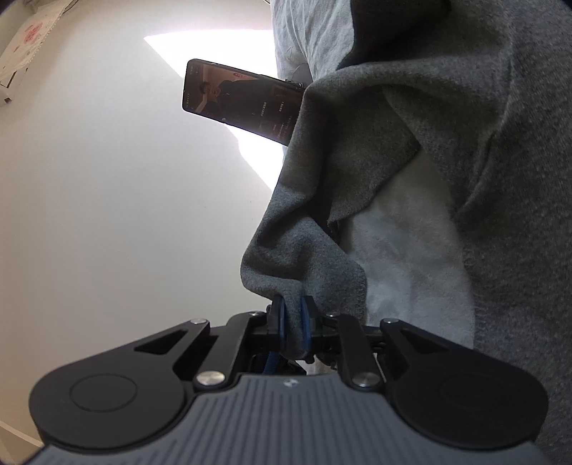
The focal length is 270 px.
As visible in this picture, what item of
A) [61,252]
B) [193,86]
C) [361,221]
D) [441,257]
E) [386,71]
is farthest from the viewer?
[61,252]

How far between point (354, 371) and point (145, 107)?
1227 millimetres

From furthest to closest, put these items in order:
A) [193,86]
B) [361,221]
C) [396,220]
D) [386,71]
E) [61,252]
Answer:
[61,252] > [193,86] > [361,221] > [396,220] > [386,71]

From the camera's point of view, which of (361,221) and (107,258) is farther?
(107,258)

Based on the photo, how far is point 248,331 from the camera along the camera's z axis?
0.296 feet

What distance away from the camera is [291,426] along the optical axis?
0.140 ft

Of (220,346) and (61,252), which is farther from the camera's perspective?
(61,252)

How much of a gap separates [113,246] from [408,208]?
3.373 feet

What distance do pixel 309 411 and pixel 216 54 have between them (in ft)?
4.52

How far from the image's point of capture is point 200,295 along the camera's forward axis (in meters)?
0.91

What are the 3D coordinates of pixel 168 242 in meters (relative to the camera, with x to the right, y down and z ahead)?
(-0.438, 0.018, 0.902)

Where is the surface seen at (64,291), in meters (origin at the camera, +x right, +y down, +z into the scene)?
(-0.920, 0.221, 0.786)

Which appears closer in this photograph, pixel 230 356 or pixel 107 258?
pixel 230 356

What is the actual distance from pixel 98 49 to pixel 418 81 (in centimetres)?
168.1

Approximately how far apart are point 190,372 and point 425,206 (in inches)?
4.60

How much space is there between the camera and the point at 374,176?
14.3cm

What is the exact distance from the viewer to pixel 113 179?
0.87 m

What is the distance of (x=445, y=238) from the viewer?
10.2 cm

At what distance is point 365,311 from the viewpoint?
0.507 feet

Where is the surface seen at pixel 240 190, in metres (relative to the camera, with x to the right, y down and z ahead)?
(-0.181, -0.176, 0.975)

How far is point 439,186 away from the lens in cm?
10.2

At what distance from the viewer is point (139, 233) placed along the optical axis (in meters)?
0.88

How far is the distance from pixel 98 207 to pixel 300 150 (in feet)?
3.38
